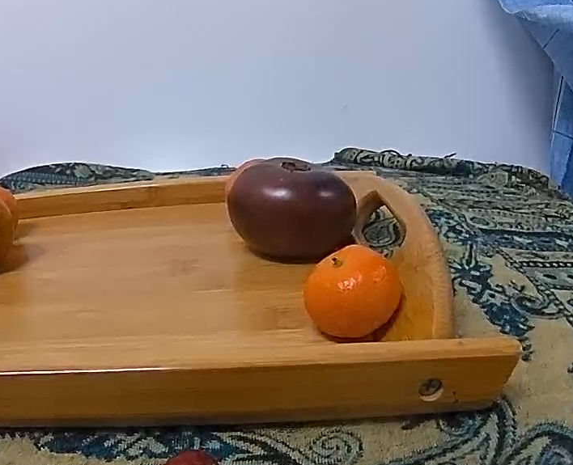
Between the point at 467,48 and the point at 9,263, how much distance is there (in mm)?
648

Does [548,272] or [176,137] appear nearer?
[548,272]

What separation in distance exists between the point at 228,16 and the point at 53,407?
0.638 metres

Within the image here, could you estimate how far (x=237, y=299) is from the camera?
264mm

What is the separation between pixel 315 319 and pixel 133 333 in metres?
0.074

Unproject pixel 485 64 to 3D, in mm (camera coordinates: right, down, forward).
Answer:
(270, -231, 761)

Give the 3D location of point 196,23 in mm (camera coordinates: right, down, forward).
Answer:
(-105, -268, 727)

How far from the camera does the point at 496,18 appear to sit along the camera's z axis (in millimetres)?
746

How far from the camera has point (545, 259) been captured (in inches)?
13.16

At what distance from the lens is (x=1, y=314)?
255 mm

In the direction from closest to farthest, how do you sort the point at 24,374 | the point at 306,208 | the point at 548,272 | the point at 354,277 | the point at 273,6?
the point at 24,374
the point at 354,277
the point at 306,208
the point at 548,272
the point at 273,6

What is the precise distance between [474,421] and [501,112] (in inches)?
26.43

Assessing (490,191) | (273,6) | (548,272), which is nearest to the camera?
(548,272)

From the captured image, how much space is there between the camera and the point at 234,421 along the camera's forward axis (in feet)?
0.624

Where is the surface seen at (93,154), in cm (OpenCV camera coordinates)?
(-24.8, -10.8, 76.0)

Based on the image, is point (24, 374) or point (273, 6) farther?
point (273, 6)

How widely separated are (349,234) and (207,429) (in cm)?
14.3

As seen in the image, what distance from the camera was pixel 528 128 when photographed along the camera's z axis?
2.583ft

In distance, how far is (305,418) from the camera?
19.0 centimetres

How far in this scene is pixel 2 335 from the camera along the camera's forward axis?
23.7 centimetres

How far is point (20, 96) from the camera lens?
732 millimetres

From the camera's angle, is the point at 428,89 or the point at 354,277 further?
the point at 428,89

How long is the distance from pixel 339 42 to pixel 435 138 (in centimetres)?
17.5
